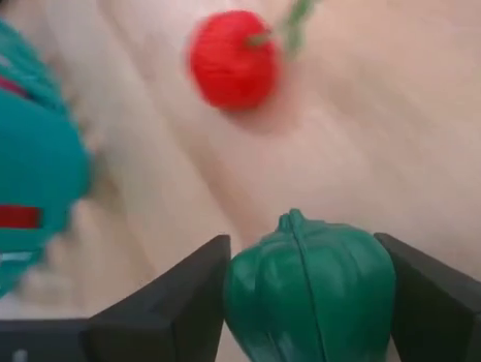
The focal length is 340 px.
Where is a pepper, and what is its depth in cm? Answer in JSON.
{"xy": [308, 293], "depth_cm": 7.3}
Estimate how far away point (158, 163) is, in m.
0.17
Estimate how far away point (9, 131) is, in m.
0.13
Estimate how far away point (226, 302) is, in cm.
8.4
